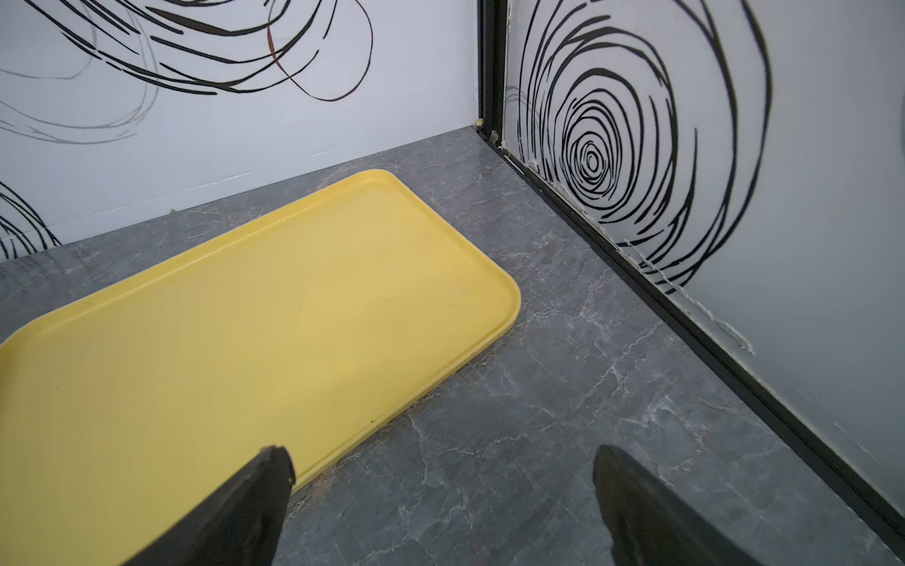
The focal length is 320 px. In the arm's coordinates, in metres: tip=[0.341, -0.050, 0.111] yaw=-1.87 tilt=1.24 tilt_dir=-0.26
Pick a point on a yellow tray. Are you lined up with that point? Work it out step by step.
Yellow tray: pixel (284, 335)
Spot straight below the gripper: (462, 525)
Gap right in the picture ~ -0.137 m
Gap up in the picture ~ 0.121 m
Picture right, in the arm's axes = (cos(yaw), sin(yaw)) = (cos(-1.87), sin(-1.87)) = (-0.295, -0.956)
Picture up, in the arm's axes = (-sin(yaw), cos(yaw)) = (0.956, -0.295)
Move = gap right * picture right + gap up * picture up = -0.137 * (-0.295, -0.956) + 0.121 * (0.956, -0.295) = (0.156, 0.095) m
Target = tip + move = (0.341, -0.050) + (0.156, 0.095) = (0.497, 0.045) m
Distance to move = sqrt(0.156**2 + 0.095**2) = 0.183 m
Lined up (within 0.02 m)? 0.183 >= 0.02, so no
